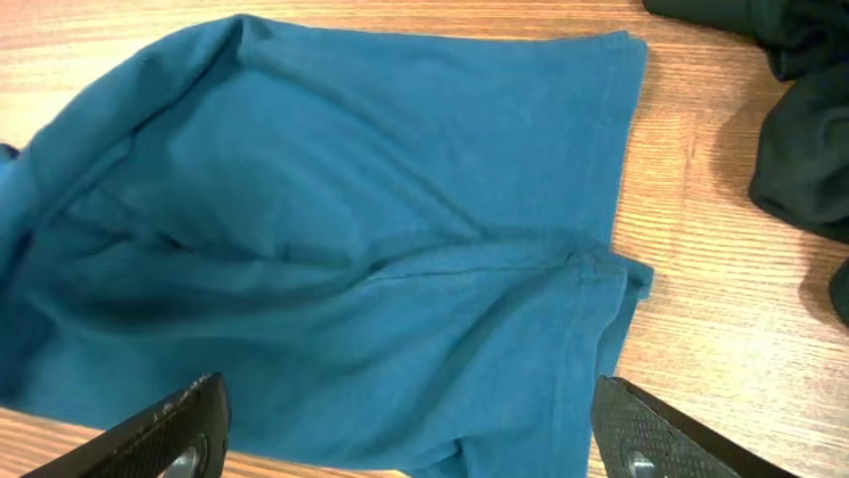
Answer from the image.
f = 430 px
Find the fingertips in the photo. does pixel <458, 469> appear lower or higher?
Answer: lower
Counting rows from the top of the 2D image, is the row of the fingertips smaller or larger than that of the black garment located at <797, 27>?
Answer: larger
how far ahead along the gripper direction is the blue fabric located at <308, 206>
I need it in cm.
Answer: ~21.6 centimeters
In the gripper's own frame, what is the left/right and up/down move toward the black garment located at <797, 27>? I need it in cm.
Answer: right: 20.7 centimeters, then up: 7.9 centimeters
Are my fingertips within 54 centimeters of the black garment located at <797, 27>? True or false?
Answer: true
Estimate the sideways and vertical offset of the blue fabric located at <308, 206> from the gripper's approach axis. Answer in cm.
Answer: left: 8.1 centimeters, then down: 3.6 centimeters
